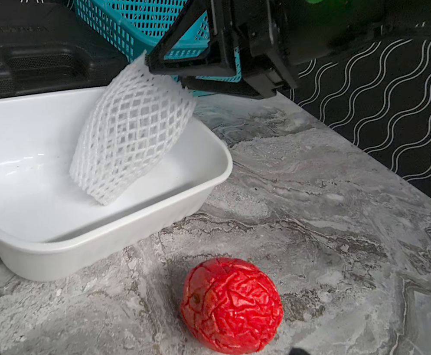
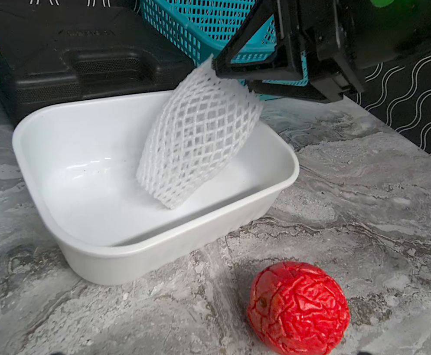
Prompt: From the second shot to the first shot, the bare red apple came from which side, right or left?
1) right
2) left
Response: 1

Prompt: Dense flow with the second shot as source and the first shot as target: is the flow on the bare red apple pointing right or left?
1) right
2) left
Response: 2

